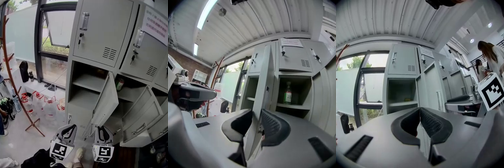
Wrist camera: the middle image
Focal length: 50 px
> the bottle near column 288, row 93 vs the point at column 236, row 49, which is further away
The point at column 236, row 49 is more distant.
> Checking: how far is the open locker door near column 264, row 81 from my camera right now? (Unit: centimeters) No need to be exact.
I'd estimate 11 centimeters.
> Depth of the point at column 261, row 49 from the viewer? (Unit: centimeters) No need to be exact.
The camera is 53 centimeters from the point at column 261, row 49.
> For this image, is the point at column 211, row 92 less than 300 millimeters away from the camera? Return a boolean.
true
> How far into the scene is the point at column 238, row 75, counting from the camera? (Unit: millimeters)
Roughly 2035 millimeters.
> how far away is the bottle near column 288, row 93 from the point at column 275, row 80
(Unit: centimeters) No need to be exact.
Looks like 17 centimeters.
